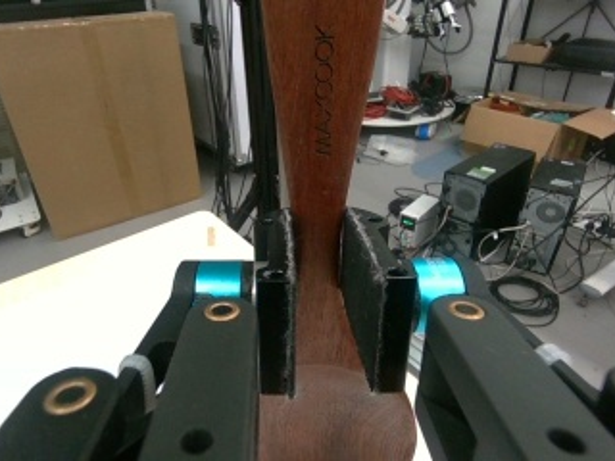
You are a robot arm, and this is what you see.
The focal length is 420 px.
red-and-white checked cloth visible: No
